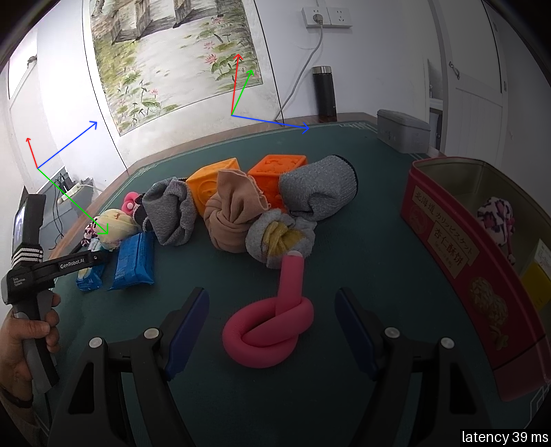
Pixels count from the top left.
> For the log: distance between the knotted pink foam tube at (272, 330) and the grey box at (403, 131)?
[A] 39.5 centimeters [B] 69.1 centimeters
A
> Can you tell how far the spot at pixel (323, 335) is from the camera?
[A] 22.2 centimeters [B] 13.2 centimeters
B
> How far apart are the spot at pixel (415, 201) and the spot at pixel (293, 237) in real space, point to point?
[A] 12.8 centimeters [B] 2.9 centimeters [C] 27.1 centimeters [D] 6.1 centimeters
A
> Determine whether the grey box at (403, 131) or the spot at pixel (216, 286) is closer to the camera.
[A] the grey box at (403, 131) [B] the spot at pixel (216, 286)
B
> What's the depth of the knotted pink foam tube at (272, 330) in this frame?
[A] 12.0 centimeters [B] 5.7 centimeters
A
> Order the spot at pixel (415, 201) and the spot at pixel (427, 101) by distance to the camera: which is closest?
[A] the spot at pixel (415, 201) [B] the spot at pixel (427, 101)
A
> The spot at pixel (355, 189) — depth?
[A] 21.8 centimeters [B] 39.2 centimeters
A
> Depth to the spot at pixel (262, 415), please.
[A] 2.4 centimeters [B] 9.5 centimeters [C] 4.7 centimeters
B
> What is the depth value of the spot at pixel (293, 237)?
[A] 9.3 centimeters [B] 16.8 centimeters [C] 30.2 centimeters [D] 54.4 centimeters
B
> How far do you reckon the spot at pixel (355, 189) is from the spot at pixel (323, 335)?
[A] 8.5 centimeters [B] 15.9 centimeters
B
